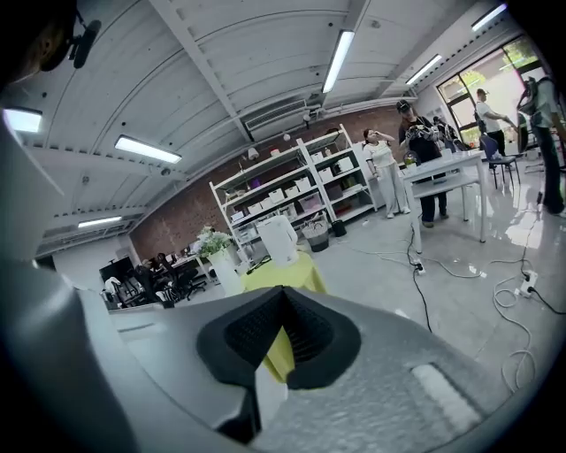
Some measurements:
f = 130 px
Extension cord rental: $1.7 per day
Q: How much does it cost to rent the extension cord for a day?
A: $1.7
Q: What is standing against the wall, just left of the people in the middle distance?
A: White shelves holding various items
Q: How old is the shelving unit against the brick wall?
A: Can't tell from the photo.
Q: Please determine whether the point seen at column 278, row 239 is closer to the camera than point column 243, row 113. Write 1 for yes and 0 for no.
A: 1
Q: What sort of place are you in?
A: I'm in a large indoor workspace with a shiny floor and long ceiling lights.
